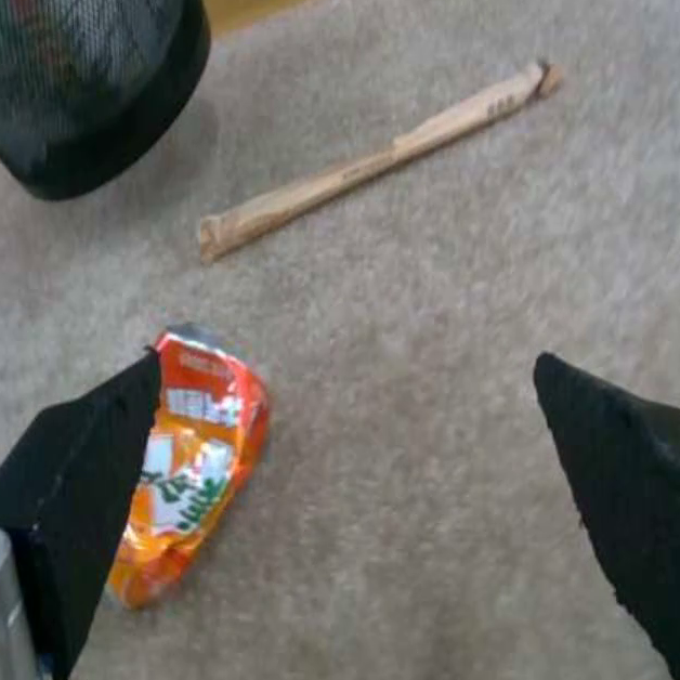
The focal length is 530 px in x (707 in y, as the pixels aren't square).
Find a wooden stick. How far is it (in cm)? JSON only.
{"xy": [375, 161], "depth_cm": 36.9}
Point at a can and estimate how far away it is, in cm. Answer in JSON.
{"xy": [194, 470], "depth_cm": 24.7}
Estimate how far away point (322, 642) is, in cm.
22.5
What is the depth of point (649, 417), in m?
0.096
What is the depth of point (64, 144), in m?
0.378
